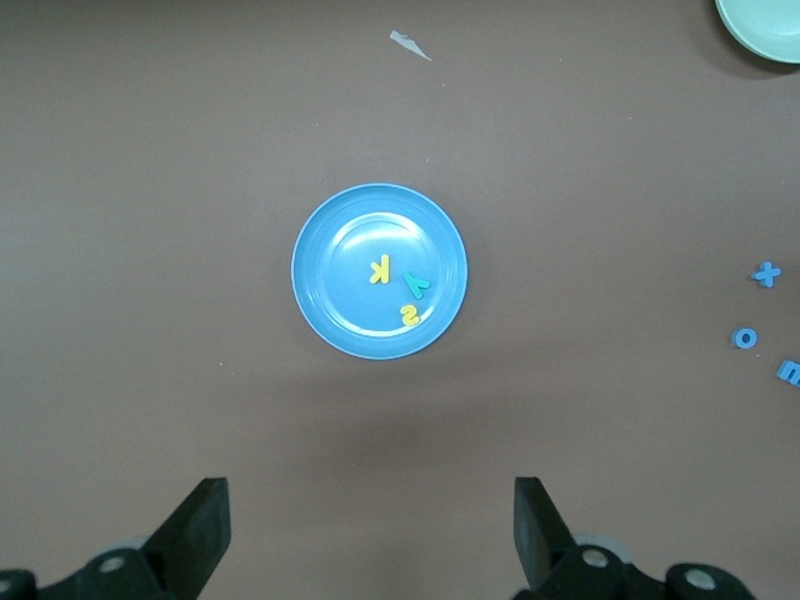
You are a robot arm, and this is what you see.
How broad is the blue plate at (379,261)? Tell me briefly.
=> For the blue plate at (379,261), the width is 19.7 cm.
